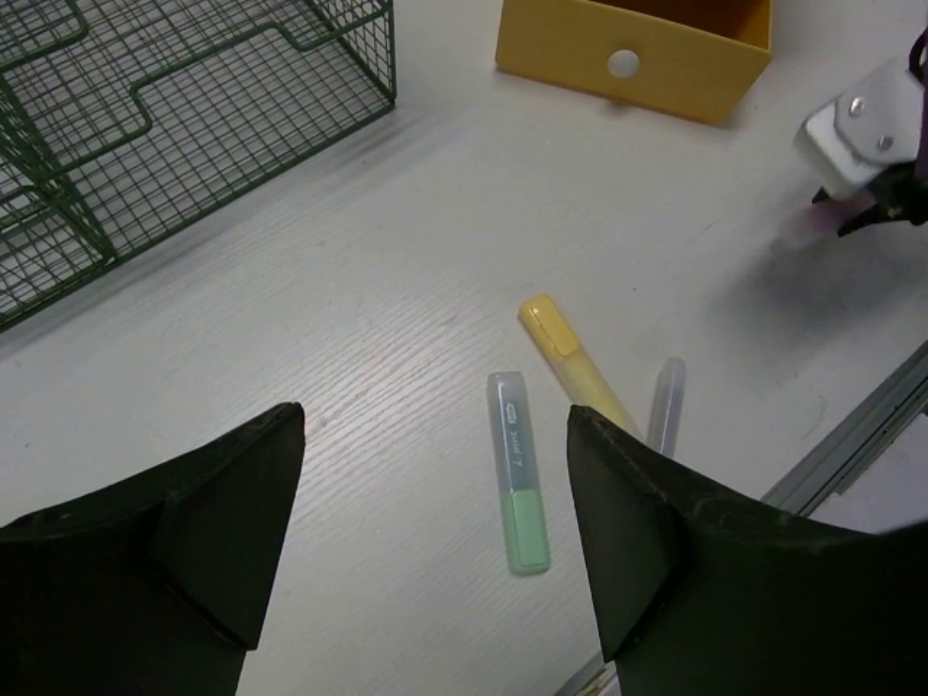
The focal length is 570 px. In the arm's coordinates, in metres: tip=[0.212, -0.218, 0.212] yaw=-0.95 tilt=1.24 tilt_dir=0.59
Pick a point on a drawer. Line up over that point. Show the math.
Drawer: pixel (685, 58)
Spot straight below the gripper: (413, 499)
Offset right in the picture ≈ 0.176 m
Offset up in the picture ≈ 0.293 m
Picture right, in the arm's axes = (cos(yaw), sin(yaw)) = (cos(-0.95), sin(-0.95)) = (0.582, -0.813)
Picture up, in the arm's axes = (-sin(yaw), cos(yaw)) = (0.813, 0.582)
Move = offset right × picture right + offset up × picture up = 0.176 × (0.582, -0.813) + 0.293 × (0.813, 0.582) = (0.341, 0.027) m
New position = tip + move = (0.212, -0.218) + (0.341, 0.027) = (0.553, -0.191) m
Distance to move = √(0.341² + 0.027²) = 0.342 m
Lined up to begin with (within 0.02 m)? 0.342 ≥ 0.02, so no
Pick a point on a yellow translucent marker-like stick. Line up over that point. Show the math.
Yellow translucent marker-like stick: pixel (561, 348)
Spot straight below the gripper: (413, 499)
Offset right in the picture ≈ 0.089 m
Offset up in the picture ≈ 0.092 m
Picture right, in the arm's axes = (cos(yaw), sin(yaw)) = (cos(-0.95), sin(-0.95)) = (0.582, -0.813)
Picture up, in the arm's axes = (-sin(yaw), cos(yaw)) = (0.813, 0.582)
Move = offset right × picture right + offset up × picture up = 0.089 × (0.582, -0.813) + 0.092 × (0.813, 0.582) = (0.127, -0.019) m
New position = tip + move = (0.212, -0.218) + (0.127, -0.019) = (0.339, -0.237) m
Distance to move = √(0.127² + (-0.019)²) = 0.128 m
Lined up to begin with (within 0.02 m)? 0.128 ≥ 0.02, so no
